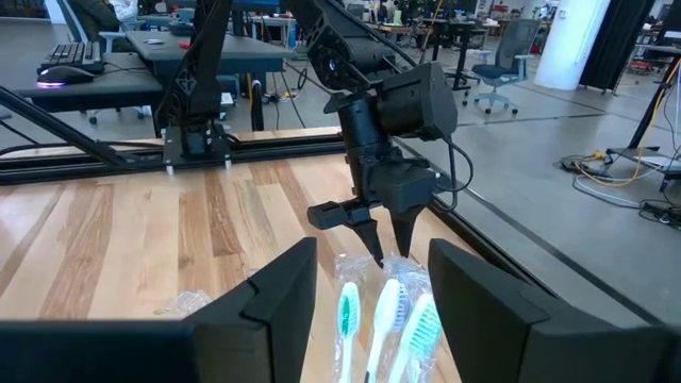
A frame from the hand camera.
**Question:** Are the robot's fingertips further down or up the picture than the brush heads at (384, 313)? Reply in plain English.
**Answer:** In the picture, the robot's fingertips appear further up.

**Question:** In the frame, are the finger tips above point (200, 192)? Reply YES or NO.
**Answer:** NO.

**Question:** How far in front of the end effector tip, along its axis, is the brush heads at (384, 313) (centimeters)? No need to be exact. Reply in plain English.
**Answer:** The remaining forward travel before the fingers are even with the brush heads at (384, 313) is 7 cm.

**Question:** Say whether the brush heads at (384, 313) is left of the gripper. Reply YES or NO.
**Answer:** NO

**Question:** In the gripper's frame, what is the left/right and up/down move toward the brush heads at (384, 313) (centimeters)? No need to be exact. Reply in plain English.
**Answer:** In the end effector's frame, pointing the fingers straight at the brush heads at (384, 313) calls for a shift of 1 cm to the right and 8 cm down.

